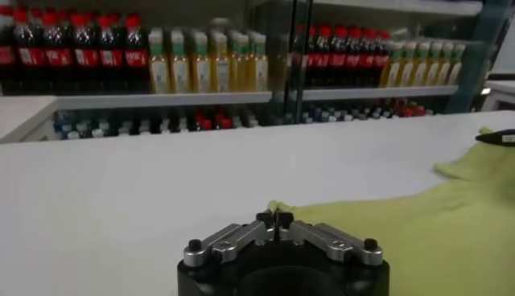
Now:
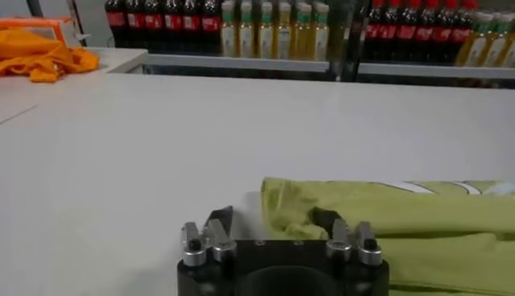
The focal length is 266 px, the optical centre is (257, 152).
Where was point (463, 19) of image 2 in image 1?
[381, 47]
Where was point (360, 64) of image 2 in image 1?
[304, 92]
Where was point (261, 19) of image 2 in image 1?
[195, 52]
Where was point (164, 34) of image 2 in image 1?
[76, 72]
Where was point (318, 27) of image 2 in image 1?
[257, 58]
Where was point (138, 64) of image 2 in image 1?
[47, 117]
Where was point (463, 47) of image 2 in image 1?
[383, 71]
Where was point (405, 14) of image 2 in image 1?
[334, 43]
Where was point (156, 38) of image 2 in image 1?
[65, 77]
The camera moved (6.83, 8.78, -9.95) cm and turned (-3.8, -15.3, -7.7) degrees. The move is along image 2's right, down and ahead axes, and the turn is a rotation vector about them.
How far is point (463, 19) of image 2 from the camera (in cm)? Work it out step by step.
Same point in image 1: (381, 47)
Lens distortion: small
With the camera's turn undone = (381, 47) rotated by (3.8, 15.3, 7.7) degrees = (507, 30)
Parallax in x = 507 - 463 = 44 px
Pixels from centre = 507 - 257 = 250 px
Depth = (focal length * move right - pixels from centre * move ahead) / parallax = (266 * 6.83 - 250 * (-9.95)) / 44 = (1816.78 - (-2487.5)) / 44 = 4304.28 / 44 = 97.8 cm
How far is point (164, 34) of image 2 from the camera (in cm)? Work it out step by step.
Same point in image 1: (76, 72)
Lens distortion: small
With the camera's turn undone = (76, 72) rotated by (3.8, 15.3, 7.7) degrees = (174, 47)
Parallax in y = 47 - 34 = 13 px
Pixels from centre = 47 - 152 = -105 px
Depth = (focal length * move down - pixels from centre * move ahead) / parallax = (266 * 8.78 - (-105) * (-9.95)) / 13 = (2335.48 - 1044.75) / 13 = 1290.73 / 13 = 99.3 cm
